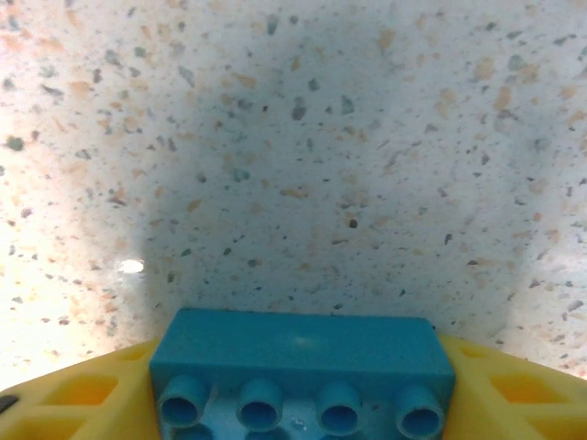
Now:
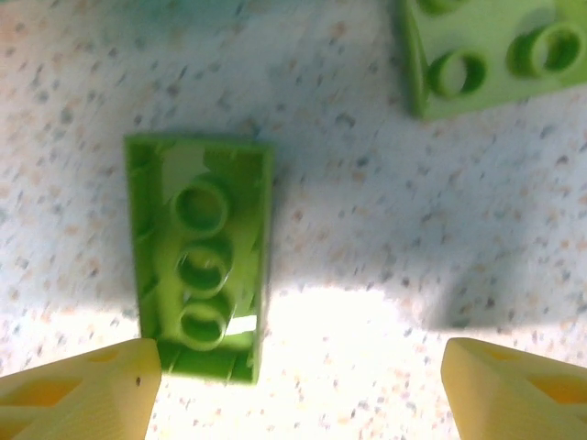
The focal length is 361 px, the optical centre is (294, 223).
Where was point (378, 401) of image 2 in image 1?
[136, 53]
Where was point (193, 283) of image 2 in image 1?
moved
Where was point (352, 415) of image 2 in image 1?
[96, 77]
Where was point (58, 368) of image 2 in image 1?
on the gripper
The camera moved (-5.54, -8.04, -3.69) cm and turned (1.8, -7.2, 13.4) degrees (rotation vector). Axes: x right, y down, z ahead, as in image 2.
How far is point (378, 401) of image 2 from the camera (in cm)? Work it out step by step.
Same point in image 1: (136, 53)
Lens distortion: small
Without the rotation = (136, 53) rotated by (-1.8, 7.2, -13.4) degrees = (158, 108)
Disparity in y = 108 - 401 = -293 px
Pixels from centre = 108 - 223 = -115 px
Depth = (focal length * move down - pixels from centre * move ahead) / disparity = (361 * (-8.04) - (-115) * (-3.69)) / (-293) = (-2902.44 - 424.35) / (-293) = -3326.79 / (-293) = 11.4 cm
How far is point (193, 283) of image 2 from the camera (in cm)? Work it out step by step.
Same point in image 1: it moved, so can't triangulate
Depth ≈ 9.3 cm
